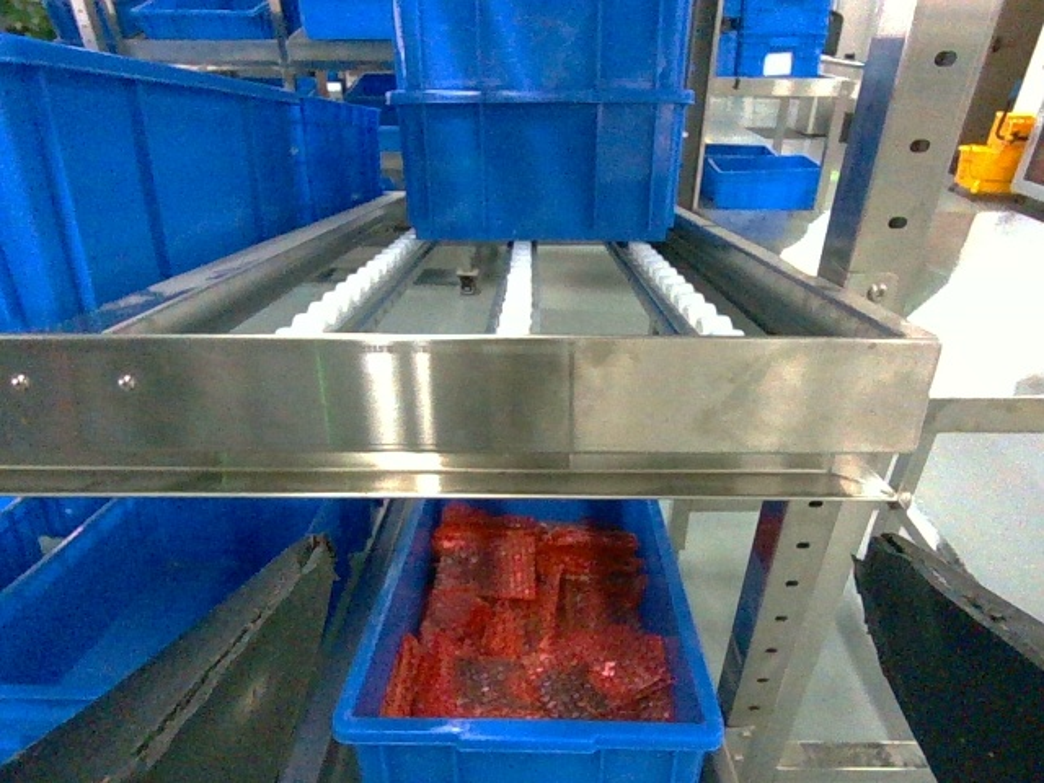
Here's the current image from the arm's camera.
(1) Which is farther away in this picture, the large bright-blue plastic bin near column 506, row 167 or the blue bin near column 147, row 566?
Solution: The blue bin.
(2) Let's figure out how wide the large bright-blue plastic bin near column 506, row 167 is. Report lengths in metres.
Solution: 0.162 meters.
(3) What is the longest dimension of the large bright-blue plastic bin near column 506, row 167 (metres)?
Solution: 0.322 meters.
